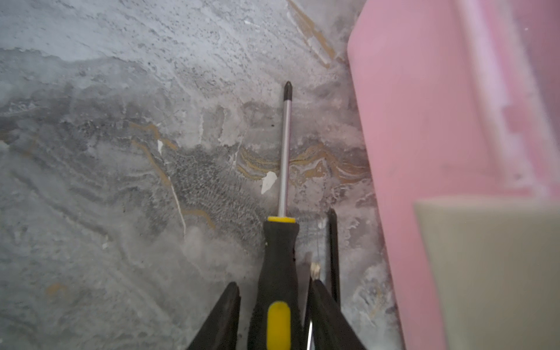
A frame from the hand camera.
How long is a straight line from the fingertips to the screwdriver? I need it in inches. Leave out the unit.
0.5

